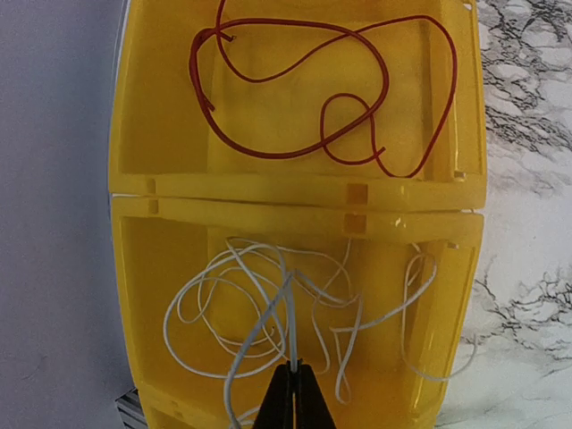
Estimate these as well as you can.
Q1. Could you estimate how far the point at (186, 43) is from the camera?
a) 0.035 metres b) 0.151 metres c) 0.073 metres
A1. b

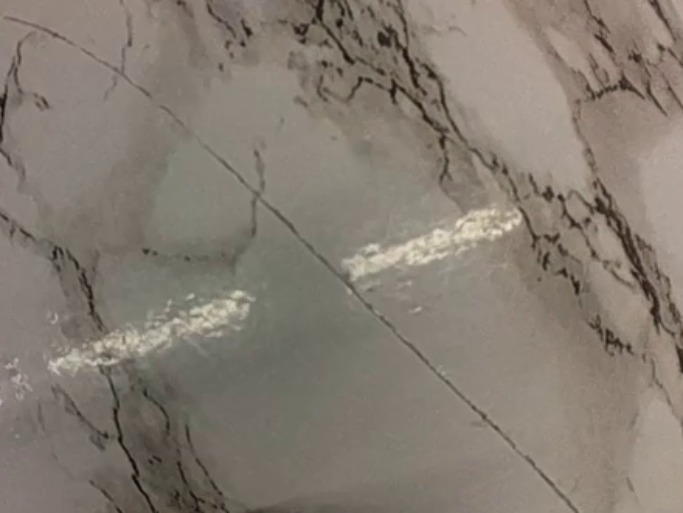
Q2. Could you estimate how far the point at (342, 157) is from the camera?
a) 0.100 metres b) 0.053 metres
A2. a

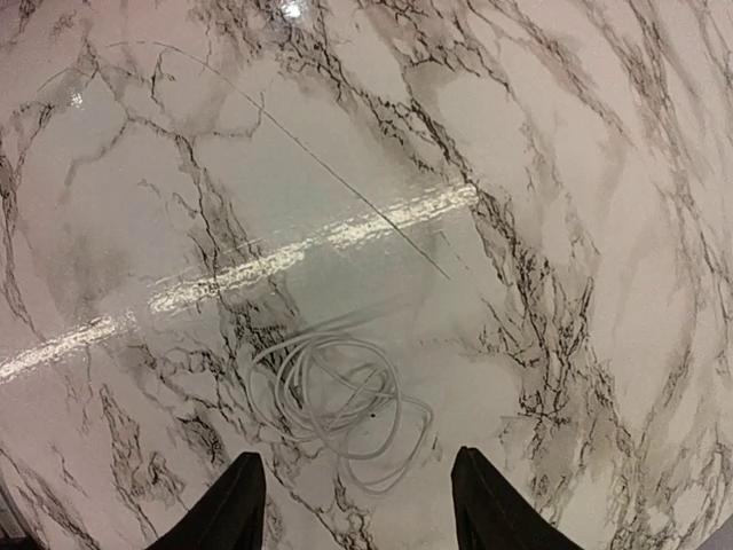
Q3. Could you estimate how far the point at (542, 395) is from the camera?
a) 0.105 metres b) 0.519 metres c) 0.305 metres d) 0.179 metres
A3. d

